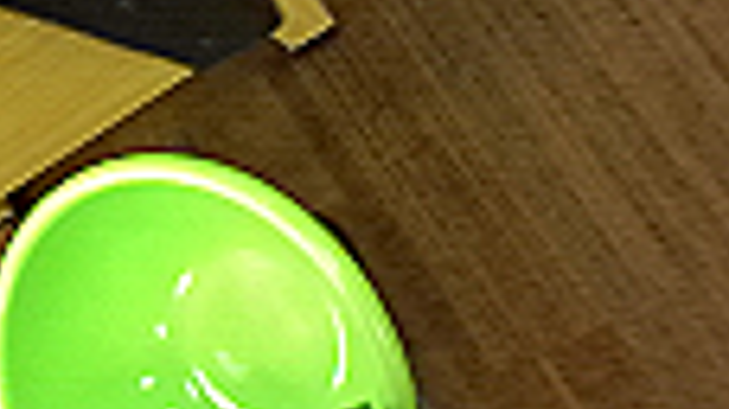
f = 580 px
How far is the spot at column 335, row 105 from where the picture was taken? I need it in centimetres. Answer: 92.2 cm
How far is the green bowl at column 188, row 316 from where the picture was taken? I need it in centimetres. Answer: 19.2 cm
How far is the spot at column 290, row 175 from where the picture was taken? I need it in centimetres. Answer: 94.9 cm
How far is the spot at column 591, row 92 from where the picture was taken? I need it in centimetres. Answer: 85.4 cm
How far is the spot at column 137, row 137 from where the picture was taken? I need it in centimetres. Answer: 99.9 cm
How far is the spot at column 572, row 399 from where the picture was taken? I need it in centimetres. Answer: 90.2 cm
